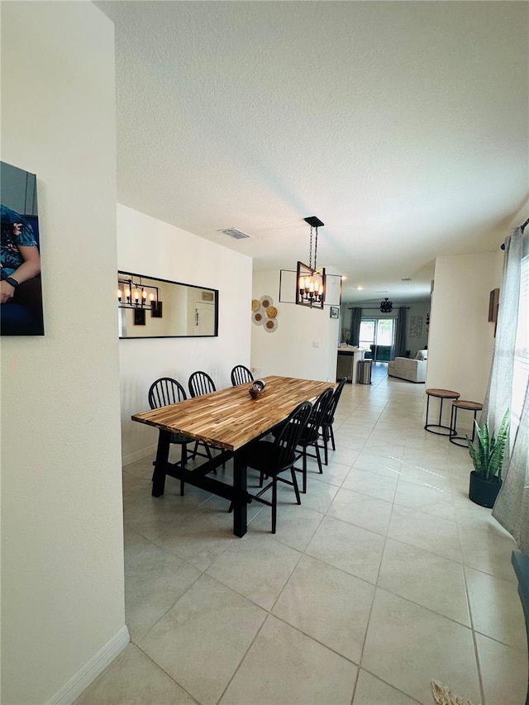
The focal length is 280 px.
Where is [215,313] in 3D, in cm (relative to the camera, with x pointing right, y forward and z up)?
(-71, 407, 56)

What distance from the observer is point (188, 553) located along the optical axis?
1.83 meters

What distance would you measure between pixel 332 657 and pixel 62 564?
122cm

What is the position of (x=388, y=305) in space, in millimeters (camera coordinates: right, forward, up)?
(4189, 9586, 1597)

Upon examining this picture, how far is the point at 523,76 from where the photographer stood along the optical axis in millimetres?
1270

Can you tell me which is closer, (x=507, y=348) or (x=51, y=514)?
(x=51, y=514)

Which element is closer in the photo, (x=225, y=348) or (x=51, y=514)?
(x=51, y=514)

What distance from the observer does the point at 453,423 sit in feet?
13.7

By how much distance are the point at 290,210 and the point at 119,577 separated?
305cm

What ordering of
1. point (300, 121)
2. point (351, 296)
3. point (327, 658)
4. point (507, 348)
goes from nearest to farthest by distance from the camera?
point (327, 658) < point (300, 121) < point (507, 348) < point (351, 296)

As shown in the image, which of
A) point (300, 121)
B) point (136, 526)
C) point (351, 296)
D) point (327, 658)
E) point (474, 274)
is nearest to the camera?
point (327, 658)

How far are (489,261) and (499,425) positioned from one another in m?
2.57

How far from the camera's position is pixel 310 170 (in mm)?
2102

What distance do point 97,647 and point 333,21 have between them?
269 cm

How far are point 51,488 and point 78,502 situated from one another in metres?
0.13

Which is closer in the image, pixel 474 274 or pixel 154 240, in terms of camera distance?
pixel 154 240

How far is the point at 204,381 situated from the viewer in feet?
12.3

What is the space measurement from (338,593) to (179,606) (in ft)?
2.82

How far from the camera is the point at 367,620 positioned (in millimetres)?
1428

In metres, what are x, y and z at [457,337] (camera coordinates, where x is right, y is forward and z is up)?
(2.92, 4.29, 0.23)

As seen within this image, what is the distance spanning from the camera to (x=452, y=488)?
2701 millimetres

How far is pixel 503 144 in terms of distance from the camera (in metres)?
1.72

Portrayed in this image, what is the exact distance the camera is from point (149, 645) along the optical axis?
50.9 inches
